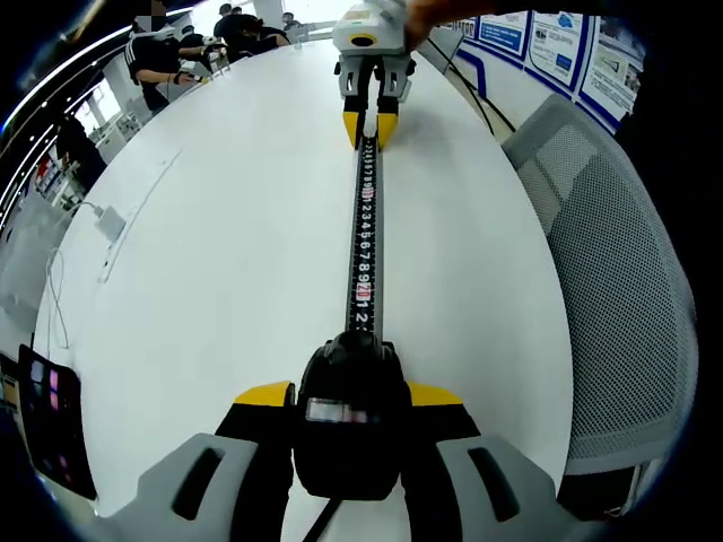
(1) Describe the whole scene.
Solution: Two grippers with yellow-tipped fingers hold a black tape measure stretched out over a white table, one at the case and the other at the far end of the blade. A grey mesh chair is on the right, with posters on the wall behind it. Several people in dark clothing are in the background at the upper left.
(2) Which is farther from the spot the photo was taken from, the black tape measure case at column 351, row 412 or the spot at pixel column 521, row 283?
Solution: The spot at pixel column 521, row 283 is deeper.
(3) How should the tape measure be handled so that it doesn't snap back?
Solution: Keep hold of both ends and let the blade retract slowly.
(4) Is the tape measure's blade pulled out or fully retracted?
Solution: Pulled out
